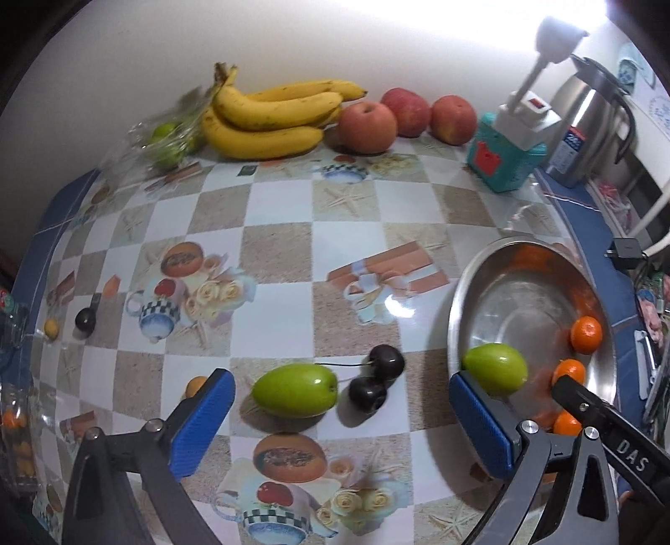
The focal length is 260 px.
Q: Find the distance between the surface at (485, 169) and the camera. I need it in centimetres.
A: Approximately 26.1 cm.
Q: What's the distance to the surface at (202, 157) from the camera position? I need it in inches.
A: Approximately 11.4 in.
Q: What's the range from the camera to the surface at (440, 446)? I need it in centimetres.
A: Approximately 15.8 cm.
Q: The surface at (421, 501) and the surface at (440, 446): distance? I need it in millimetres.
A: Approximately 47 mm.
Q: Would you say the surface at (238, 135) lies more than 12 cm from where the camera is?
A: Yep.
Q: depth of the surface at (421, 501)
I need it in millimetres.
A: Approximately 139 mm.
